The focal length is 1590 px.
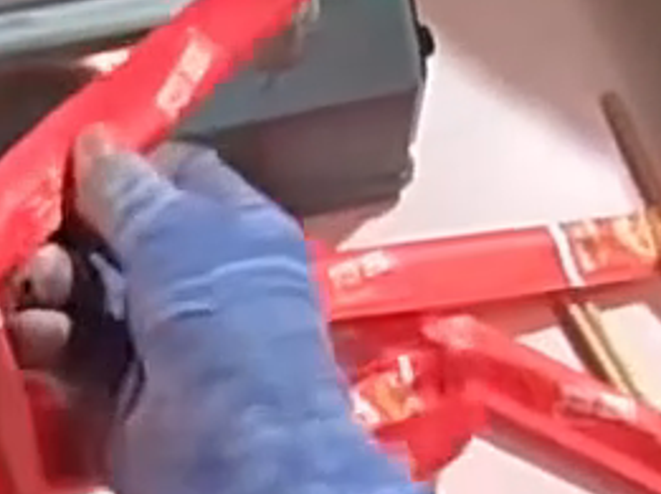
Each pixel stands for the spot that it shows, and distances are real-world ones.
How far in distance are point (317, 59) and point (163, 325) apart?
20.6cm

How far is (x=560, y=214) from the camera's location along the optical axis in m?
0.609

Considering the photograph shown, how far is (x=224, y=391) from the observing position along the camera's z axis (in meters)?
0.359

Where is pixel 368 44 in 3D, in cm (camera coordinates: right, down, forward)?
(1.3, -7.0, 55.3)

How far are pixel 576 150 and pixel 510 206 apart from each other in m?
0.040

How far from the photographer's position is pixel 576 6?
0.682 m

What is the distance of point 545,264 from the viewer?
23.13 inches

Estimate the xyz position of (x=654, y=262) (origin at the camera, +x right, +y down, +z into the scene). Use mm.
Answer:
(119, 5, 599)

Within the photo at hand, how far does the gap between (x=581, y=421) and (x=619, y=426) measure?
1.3 cm

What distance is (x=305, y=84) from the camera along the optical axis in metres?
0.547

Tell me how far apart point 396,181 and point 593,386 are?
0.342 feet

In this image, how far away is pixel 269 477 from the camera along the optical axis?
0.355 meters

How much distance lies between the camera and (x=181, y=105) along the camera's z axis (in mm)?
440

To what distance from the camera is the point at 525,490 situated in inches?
21.40

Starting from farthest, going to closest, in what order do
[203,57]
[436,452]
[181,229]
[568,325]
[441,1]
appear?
[441,1] > [568,325] > [436,452] > [203,57] > [181,229]

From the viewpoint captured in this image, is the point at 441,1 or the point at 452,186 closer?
the point at 452,186

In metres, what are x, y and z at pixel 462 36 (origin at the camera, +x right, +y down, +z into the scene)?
(0.054, -0.087, 0.662)

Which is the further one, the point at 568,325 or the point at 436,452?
the point at 568,325

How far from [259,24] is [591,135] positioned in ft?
0.708

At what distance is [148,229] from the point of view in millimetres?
376

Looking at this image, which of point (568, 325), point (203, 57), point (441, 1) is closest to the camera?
point (203, 57)

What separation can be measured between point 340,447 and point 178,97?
0.124 meters
